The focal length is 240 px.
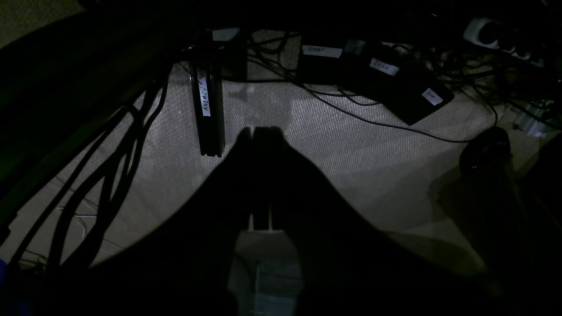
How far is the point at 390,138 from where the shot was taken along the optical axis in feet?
1.326

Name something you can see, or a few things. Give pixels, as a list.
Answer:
- black bar labelled ASIMOV [207,110]
